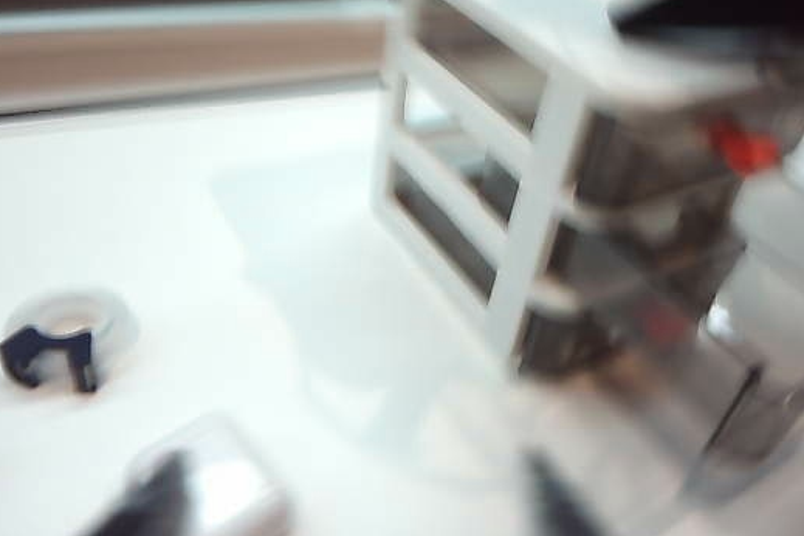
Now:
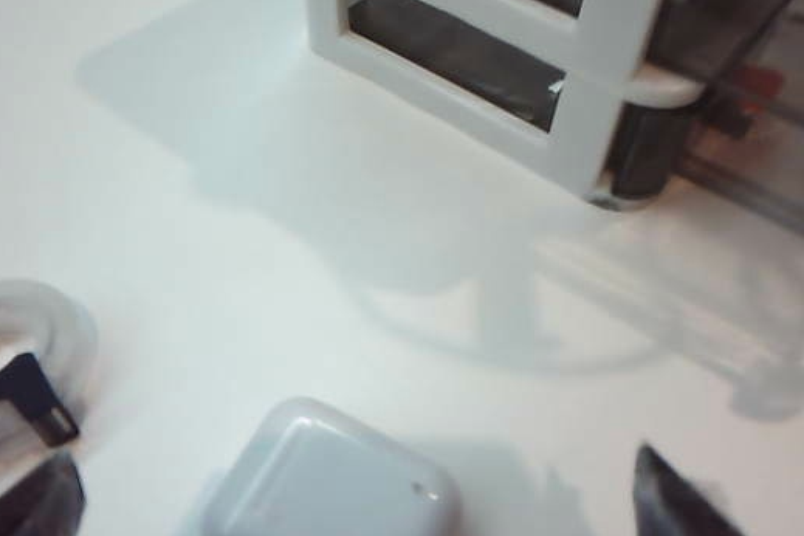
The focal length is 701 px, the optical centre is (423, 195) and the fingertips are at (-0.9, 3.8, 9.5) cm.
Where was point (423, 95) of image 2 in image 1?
[422, 260]
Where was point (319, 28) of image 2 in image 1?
[374, 196]
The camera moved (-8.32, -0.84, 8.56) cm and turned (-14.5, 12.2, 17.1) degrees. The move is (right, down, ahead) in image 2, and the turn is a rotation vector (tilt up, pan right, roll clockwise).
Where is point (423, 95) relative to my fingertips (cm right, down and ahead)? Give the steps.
Match in image 1: (422, 260)
Lens distortion: small
Corrected for the turn = (422, 260) rotated by (14.5, -12.2, -17.1) degrees = (264, 103)
Parallax in x = 264 − 423 = -159 px
Pixels from centre = 264 − 423 = -159 px
Depth = (focal length × move right − pixels from centre × move ahead) ÷ parallax = (701 × (-8.32) − (-159) × 8.56) ÷ (-159) = (-5832.32 − (-1361.04)) ÷ (-159) = -4471.28 ÷ (-159) = 28.1 cm
Right of the camera = (x − centre x) × depth ÷ focal length = (423 − 423) × 28.1 ÷ 701 = 0.0 cm
Down from the camera = (y − centre y) × depth ÷ focal length = (95 − 195) × 28.1 ÷ 701 = -4.0 cm
Offset = (right, down, depth) − fingertips = (0.0, -4.0, 28.1) − (-0.9, 3.8, 9.5) = (0.9, -7.8, 18.6) cm
Between the fingers? no
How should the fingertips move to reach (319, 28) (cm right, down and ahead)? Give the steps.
Match in image 1: (374, 196)
Lens distortion: small
Corrected for the turn = (374, 196) rotated by (14.5, -12.2, -17.1) degrees = (192, 52)
Parallax in x = 192 − 319 = -127 px
Pixels from centre = 192 − 423 = -231 px
Depth = (focal length × move right − pixels from centre × move ahead) ÷ parallax = (701 × (-8.32) − (-231) × 8.56) ÷ (-127) = (-5832.32 − (-1977.36)) ÷ (-127) = -3854.96 ÷ (-127) = 30.4 cm
Right of the camera = (x − centre x) × depth ÷ focal length = (319 − 423) × 30.4 ÷ 701 = -4.5 cm
Down from the camera = (y − centre y) × depth ÷ focal length = (28 − 195) × 30.4 ÷ 701 = -7.2 cm
Offset = (right, down, depth) − fingertips = (-4.5, -7.2, 30.4) − (-0.9, 3.8, 9.5) = (-3.6, -11.0, 20.9) cm
Between the fingers? no
